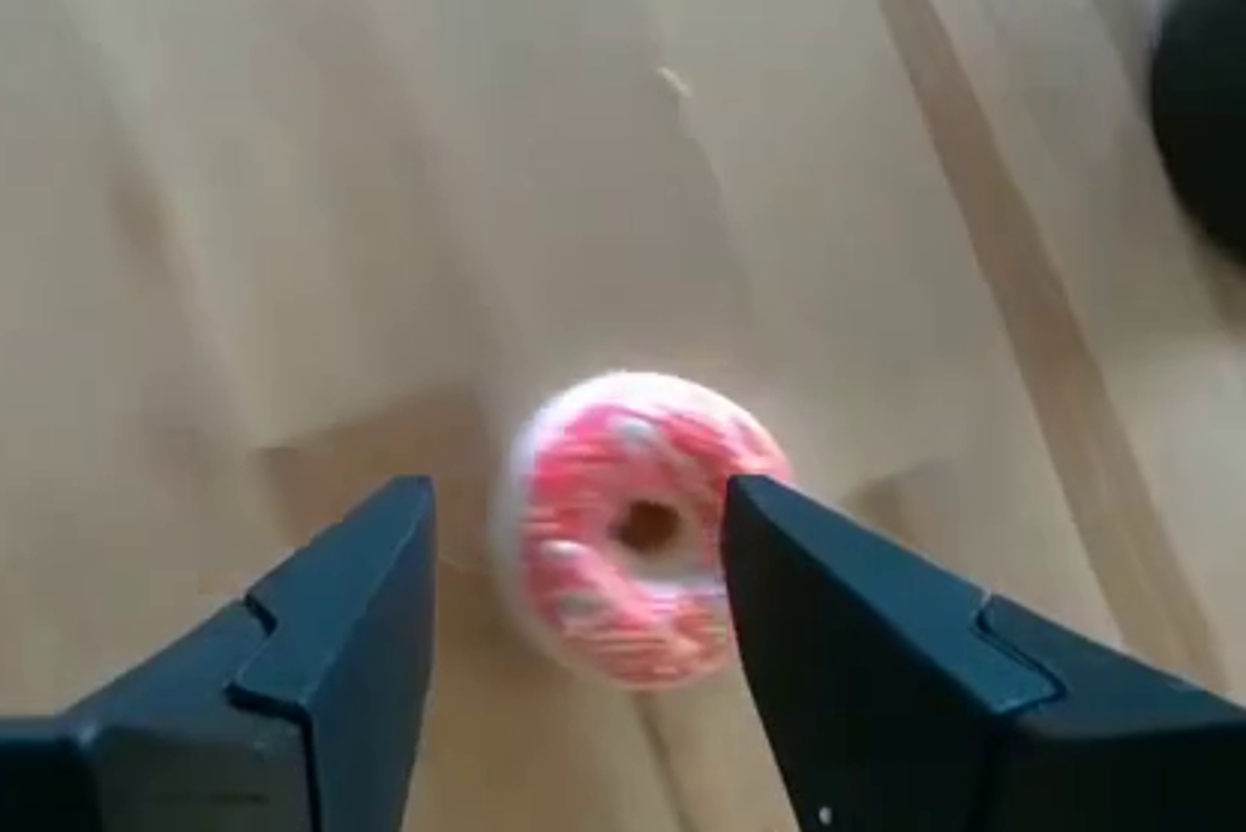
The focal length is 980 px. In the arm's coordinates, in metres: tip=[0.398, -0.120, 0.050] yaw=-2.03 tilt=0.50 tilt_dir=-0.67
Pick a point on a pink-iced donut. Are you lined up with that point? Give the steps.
Pink-iced donut: pixel (629, 452)
Where the gripper would land: (545, 504)
Offset right in the image: about 0.013 m
Offset up in the image: about 0.008 m
Image right, in the arm's axes = (cos(yaw), sin(yaw)) = (cos(-2.03), sin(-2.03)) = (-0.443, -0.896)
Image up, in the arm's axes = (-sin(yaw), cos(yaw)) = (0.896, -0.443)
Move = offset right * image right + offset up * image up = 0.013 * (-0.443, -0.896) + 0.008 * (0.896, -0.443) = (0.001, -0.015) m
New position = tip + move = (0.398, -0.120) + (0.001, -0.015) = (0.399, -0.135) m
Distance to move = sqrt(0.001^2 + (-0.015)^2) = 0.015 m
Lined up (within 0.02 m)? 0.015 < 0.02, so yes
